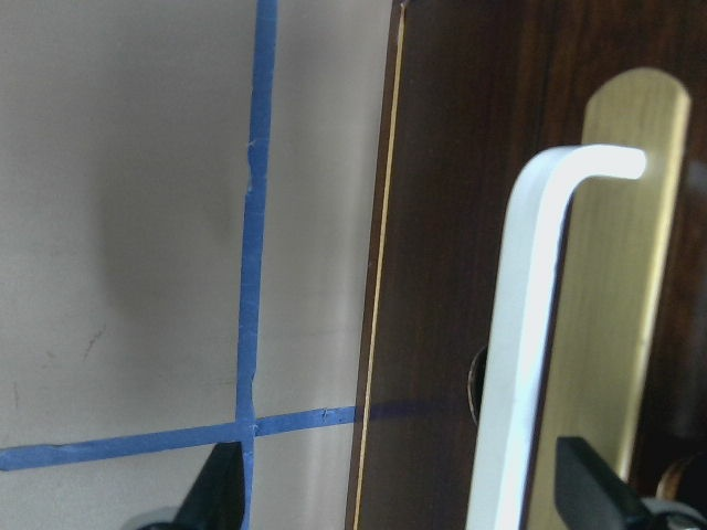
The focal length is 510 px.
> In terms of distance to the camera, which is greater: point x=249, y=22 or point x=512, y=313?
point x=249, y=22
> Camera distance of point x=674, y=378?
around 12.6 cm
> Estimate the distance that separates point x=512, y=313 and point x=10, y=427.
around 22.0 cm
> how about point x=132, y=230, is it farther than 11 cm from the camera
Write 1 for yes and 0 for no.
1
> What's the range from the camera to point x=262, y=290?
around 26.0 cm
